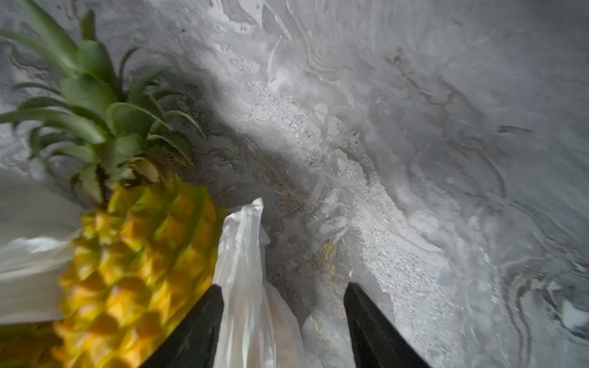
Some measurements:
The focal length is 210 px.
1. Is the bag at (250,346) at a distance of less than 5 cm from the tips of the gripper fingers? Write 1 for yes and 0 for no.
1
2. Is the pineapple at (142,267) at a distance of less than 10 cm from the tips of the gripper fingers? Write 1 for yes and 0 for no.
1
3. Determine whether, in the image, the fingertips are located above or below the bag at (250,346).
above
